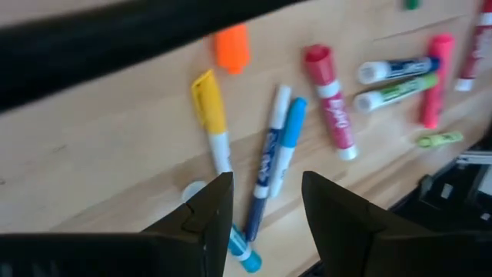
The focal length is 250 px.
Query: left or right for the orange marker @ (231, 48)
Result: left
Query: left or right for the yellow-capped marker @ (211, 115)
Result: left
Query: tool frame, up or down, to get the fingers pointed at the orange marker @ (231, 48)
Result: up
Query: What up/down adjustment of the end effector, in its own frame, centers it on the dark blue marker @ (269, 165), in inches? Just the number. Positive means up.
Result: -1.1
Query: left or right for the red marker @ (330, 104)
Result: right
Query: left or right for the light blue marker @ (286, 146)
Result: right
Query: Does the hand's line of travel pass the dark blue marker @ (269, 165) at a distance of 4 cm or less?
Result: Yes
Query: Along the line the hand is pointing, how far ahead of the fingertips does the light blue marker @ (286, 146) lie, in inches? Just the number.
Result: 3.2
